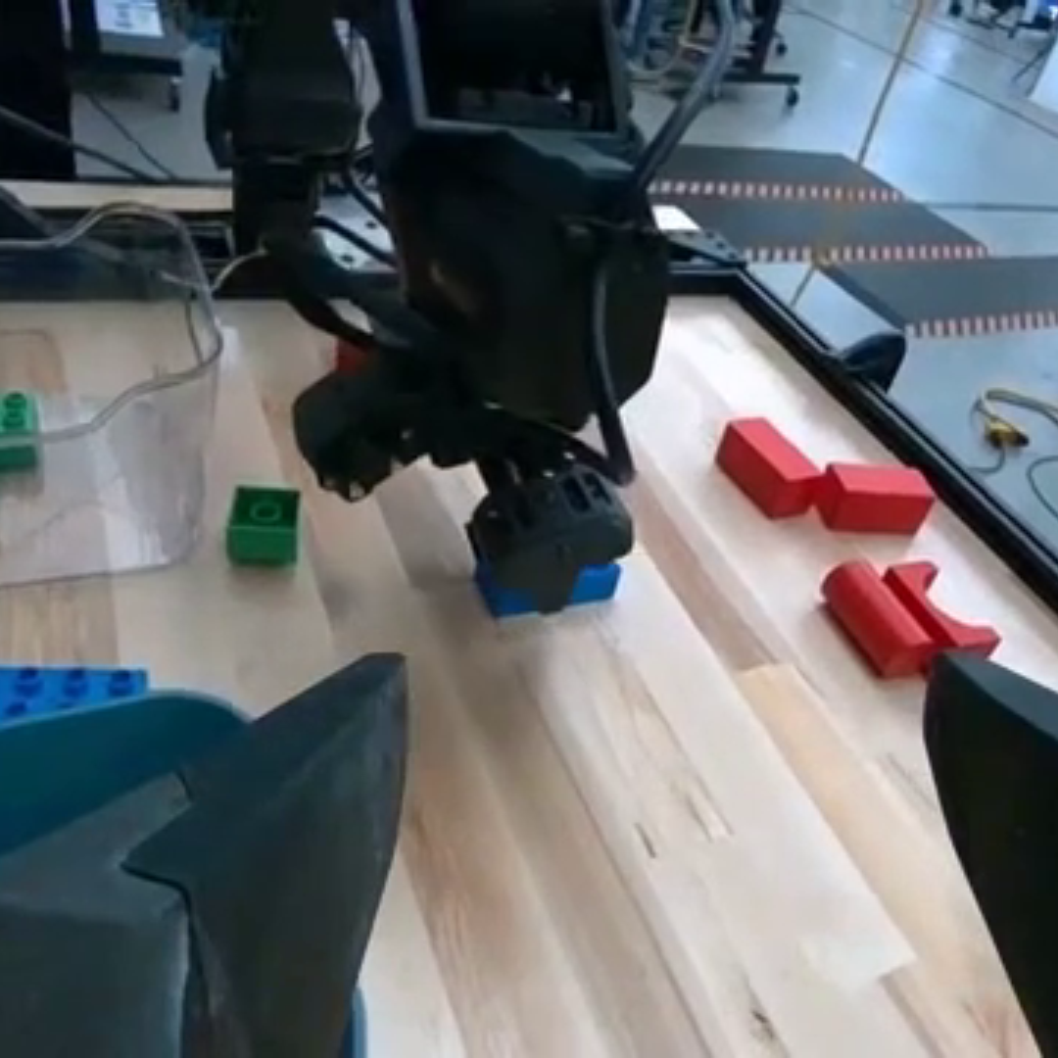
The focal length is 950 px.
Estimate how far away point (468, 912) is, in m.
0.339
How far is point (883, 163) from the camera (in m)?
4.467
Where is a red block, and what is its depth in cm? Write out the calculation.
Location: (774, 471)
Endpoints: (727, 427), (806, 506)
Size in pixels = sqrt((806 - 727)**2 + (506 - 427)**2) = 112 px
Real size ~ 6.8 cm
Distance from the camera = focal length * real size / size in pixels = 950 * 6.8 / 112 = 57.7 cm
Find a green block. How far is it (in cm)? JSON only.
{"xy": [263, 512], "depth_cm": 45.3}
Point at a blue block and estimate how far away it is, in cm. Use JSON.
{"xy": [4, 692], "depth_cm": 34.7}
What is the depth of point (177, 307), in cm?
61.9
